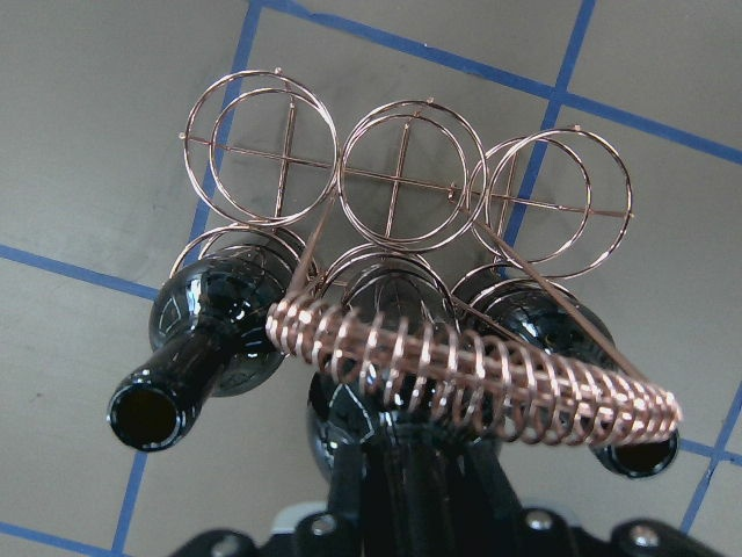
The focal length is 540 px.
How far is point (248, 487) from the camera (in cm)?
45.8
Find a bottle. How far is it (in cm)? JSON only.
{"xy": [212, 347], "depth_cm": 22.0}
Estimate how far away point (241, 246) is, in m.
0.313
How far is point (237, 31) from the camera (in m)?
0.397
